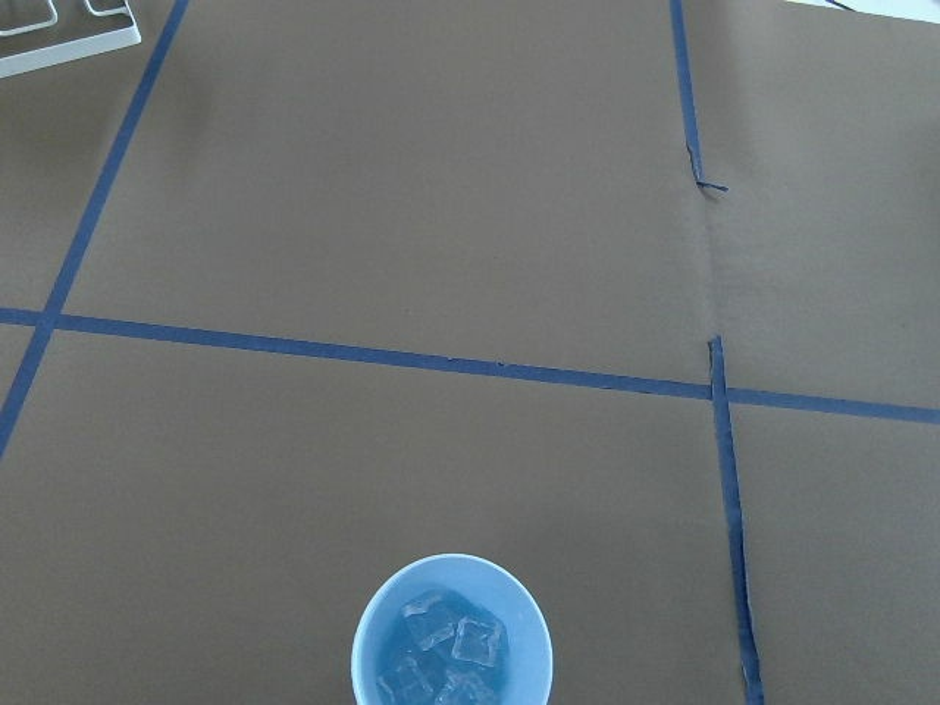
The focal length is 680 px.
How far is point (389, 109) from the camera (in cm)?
50.1
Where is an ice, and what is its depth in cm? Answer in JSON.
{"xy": [478, 642], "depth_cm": 31.0}
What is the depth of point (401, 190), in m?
0.468
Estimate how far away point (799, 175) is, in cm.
51.2
